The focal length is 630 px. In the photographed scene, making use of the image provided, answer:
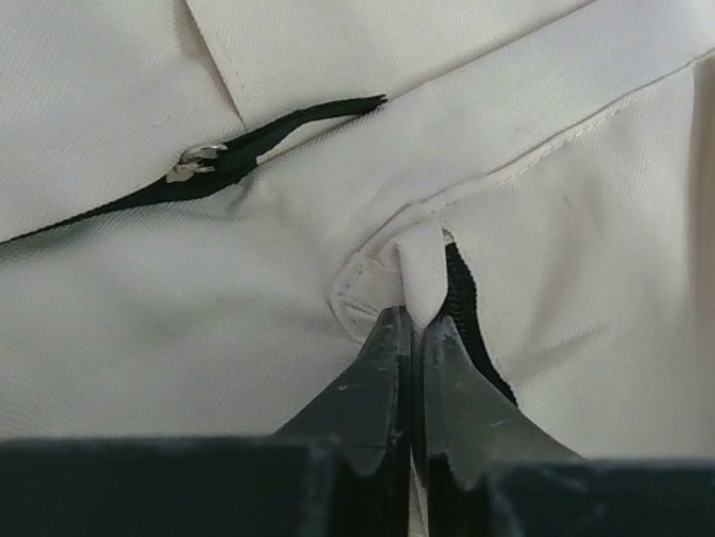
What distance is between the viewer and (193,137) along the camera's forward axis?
154 mm

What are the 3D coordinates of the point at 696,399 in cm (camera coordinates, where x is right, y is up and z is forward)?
(12.0, -4.7, 21.2)

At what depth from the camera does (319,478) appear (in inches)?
1.36

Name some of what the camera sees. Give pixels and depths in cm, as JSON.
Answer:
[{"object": "black zipper", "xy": [282, 128], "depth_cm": 15.8}]

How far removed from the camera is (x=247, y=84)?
158 mm

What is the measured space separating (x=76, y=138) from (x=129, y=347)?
2.03 inches

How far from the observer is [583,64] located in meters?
0.190

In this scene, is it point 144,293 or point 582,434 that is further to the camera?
point 582,434

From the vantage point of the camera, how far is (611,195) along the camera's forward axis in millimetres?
193

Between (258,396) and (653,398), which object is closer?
(258,396)

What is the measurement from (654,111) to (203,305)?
0.155 m

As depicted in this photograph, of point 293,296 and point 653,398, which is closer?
point 293,296

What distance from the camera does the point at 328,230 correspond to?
164 mm

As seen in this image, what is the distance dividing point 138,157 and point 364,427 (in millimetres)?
95

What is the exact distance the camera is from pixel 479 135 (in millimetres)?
176

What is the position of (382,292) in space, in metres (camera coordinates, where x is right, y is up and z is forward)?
(0.007, -0.006, 0.158)

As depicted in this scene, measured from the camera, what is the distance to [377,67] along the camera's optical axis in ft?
0.560

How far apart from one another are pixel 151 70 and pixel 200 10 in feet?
0.062
